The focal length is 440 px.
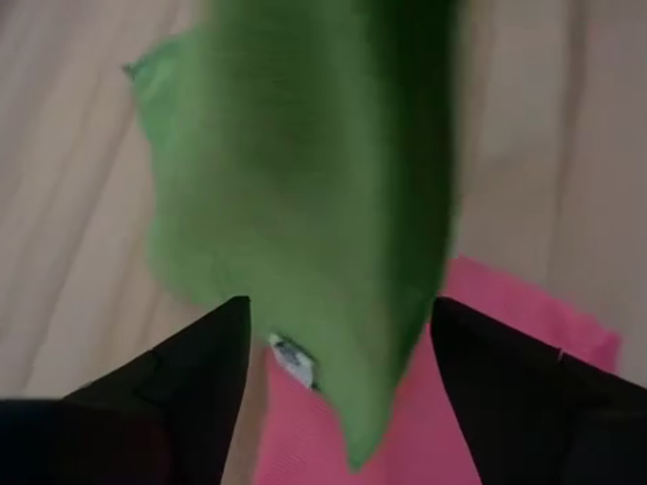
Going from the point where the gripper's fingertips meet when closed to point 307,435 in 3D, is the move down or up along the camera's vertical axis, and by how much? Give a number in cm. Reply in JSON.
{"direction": "down", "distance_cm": 7.3}

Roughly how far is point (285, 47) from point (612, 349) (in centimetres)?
21.5

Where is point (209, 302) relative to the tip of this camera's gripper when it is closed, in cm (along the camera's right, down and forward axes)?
(-6.7, 1.1, 11.8)

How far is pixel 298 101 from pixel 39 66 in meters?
0.190

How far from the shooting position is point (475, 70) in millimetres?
268

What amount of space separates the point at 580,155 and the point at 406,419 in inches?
6.94

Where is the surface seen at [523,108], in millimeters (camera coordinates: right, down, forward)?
(118, -79, 260)

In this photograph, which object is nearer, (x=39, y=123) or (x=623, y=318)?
(x=623, y=318)

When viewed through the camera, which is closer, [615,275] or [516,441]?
[516,441]

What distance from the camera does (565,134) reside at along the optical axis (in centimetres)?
25.5

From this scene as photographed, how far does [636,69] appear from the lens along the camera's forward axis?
0.266 m

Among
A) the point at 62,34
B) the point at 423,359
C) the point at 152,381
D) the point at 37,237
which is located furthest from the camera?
the point at 62,34

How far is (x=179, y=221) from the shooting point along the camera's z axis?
23.4 centimetres

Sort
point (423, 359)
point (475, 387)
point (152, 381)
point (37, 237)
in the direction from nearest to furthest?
point (152, 381) < point (475, 387) < point (423, 359) < point (37, 237)

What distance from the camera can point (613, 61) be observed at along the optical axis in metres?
0.267

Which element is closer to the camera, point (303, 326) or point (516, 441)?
point (516, 441)

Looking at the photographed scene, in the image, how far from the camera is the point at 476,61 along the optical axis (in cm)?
26.9

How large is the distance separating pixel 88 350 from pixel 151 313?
0.124 ft

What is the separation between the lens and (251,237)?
22.1cm

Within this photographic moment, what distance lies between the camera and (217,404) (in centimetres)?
7.8

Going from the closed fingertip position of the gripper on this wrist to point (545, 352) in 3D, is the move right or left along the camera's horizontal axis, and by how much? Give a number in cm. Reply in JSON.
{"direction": "right", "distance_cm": 3.2}

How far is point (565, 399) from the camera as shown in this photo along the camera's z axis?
0.062 metres

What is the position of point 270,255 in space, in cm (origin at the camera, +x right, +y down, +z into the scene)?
(-2.7, 0.6, 21.8)

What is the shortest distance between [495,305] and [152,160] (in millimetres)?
204

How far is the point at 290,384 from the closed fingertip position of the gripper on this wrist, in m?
0.120

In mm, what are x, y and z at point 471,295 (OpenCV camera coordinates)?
(74, 27, 222)

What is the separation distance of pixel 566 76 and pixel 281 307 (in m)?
0.219
